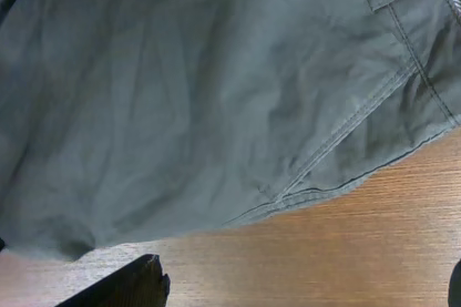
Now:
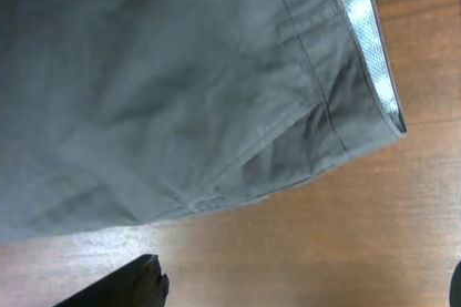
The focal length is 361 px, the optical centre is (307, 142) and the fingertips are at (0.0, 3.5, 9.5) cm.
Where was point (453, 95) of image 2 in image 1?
out of view
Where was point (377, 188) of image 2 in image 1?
[385, 232]
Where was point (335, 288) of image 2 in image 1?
out of view
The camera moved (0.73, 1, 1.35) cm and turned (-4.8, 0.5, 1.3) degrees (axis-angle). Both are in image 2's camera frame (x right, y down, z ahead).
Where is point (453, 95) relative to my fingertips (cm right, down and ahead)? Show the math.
Same point in image 1: out of view, so can't triangulate
Estimated depth ≈ 24.0 cm
Right of the camera = (x - centre x) * depth / focal length = (453 - 307) * 24.0 / 361 = 9.7 cm
Down from the camera = (y - centre y) * depth / focal length = (95 - 142) * 24.0 / 361 = -3.1 cm
Offset = (right, down, depth) - fingertips = (9.7, -3.1, 24.0) - (0.0, 3.5, 9.5) = (9.7, -6.6, 14.5) cm
Between the fingers? no
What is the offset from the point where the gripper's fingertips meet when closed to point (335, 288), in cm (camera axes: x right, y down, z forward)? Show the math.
Same point in image 1: out of view, so can't triangulate
Estimated depth ≈ 30.6 cm
Right of the camera = (x - centre x) * depth / focal length = (335 - 307) * 30.6 / 361 = 2.4 cm
Down from the camera = (y - centre y) * depth / focal length = (288 - 142) * 30.6 / 361 = 12.4 cm
Offset = (right, down, depth) - fingertips = (2.4, 12.4, 30.6) - (0.0, 3.5, 9.5) = (2.4, 8.9, 21.1) cm
Between the fingers? no
